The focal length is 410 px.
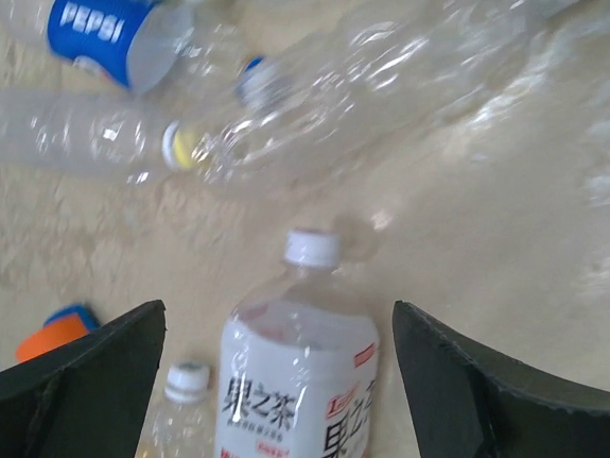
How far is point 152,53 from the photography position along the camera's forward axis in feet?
0.850

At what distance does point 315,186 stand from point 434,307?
10.4 centimetres

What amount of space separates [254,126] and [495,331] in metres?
0.172

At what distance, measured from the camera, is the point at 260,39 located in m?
0.271

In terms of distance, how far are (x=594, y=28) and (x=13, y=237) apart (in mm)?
491

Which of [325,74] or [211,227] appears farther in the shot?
[211,227]

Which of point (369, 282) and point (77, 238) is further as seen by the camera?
point (77, 238)

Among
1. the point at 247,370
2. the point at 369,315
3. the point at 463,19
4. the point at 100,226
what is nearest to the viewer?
the point at 463,19

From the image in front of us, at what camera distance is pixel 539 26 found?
0.206 metres

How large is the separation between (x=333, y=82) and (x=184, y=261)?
0.187 m

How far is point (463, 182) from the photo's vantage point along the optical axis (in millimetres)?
232

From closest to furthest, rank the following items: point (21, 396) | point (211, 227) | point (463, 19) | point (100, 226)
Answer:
point (21, 396) < point (463, 19) < point (211, 227) < point (100, 226)

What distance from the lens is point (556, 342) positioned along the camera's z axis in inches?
8.60

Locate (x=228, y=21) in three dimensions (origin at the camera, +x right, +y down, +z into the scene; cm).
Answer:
(-5.0, -13.4, 26.9)

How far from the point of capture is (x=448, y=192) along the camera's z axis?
23.5 centimetres

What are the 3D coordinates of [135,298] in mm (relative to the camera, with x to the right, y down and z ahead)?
(-143, 58, 344)

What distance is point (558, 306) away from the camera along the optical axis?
21.7 centimetres

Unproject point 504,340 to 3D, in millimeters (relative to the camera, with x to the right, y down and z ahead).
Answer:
(111, 62, 229)

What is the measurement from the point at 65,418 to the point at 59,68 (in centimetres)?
36.9

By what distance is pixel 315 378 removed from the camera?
19.9cm

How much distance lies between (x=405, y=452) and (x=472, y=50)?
0.239 metres

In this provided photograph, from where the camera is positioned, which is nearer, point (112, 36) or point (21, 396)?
point (21, 396)

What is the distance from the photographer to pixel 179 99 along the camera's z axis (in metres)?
0.278
